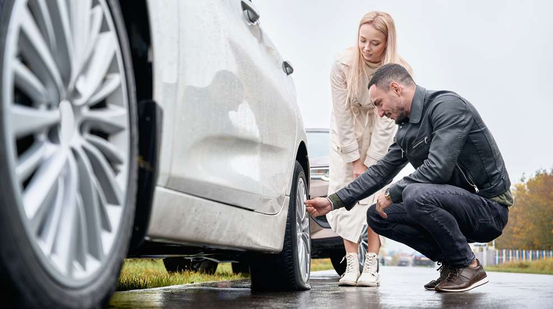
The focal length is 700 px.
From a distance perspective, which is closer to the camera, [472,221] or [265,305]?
[265,305]

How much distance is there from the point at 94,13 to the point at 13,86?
38cm

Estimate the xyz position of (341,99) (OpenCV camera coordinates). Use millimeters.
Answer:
(472, -399, 5105)

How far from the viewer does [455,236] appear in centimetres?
384

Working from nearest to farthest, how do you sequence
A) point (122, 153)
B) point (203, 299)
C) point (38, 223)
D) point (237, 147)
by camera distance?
1. point (38, 223)
2. point (122, 153)
3. point (237, 147)
4. point (203, 299)

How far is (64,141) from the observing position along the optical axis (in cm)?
158

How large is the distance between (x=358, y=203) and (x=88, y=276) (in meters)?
3.71

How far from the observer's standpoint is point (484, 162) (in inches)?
155

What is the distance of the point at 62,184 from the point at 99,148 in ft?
0.58

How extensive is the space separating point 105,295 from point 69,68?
561 millimetres

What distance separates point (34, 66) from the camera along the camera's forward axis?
1.48 m

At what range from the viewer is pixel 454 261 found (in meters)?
3.93

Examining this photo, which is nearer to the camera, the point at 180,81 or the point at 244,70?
the point at 180,81

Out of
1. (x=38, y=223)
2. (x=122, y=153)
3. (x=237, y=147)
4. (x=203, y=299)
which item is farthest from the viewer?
(x=203, y=299)

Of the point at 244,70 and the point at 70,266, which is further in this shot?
the point at 244,70

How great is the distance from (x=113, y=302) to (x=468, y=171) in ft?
6.77

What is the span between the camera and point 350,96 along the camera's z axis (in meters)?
5.05

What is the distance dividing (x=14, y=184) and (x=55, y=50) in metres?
0.36

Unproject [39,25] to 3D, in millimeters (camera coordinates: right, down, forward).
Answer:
(-508, -276, 1509)

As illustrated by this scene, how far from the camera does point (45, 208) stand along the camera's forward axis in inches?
59.2

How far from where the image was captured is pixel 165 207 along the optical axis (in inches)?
78.6

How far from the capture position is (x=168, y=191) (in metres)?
2.00

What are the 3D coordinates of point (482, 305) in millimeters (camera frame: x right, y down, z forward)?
(895, 657, 3055)
